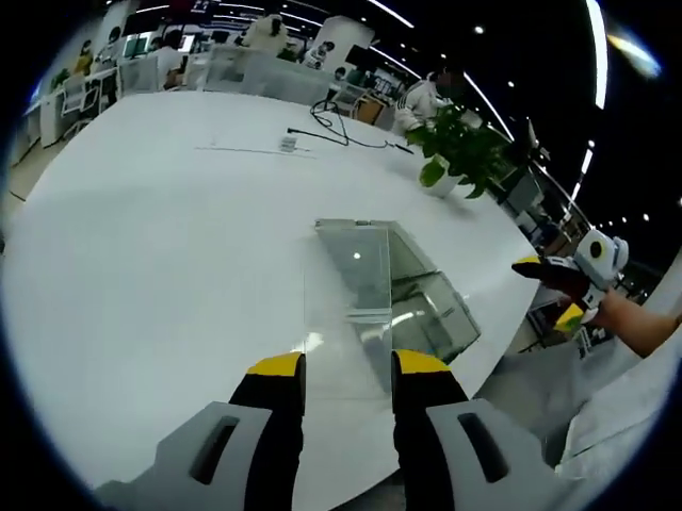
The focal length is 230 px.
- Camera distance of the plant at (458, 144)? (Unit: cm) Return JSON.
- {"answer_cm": 56.9}
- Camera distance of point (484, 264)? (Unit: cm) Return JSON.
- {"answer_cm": 54.9}
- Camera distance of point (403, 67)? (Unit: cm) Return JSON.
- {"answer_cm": 373.4}
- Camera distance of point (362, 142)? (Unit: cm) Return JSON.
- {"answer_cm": 79.1}
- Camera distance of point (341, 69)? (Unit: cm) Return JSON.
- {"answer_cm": 304.5}
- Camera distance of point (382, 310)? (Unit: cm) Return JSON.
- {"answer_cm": 13.4}
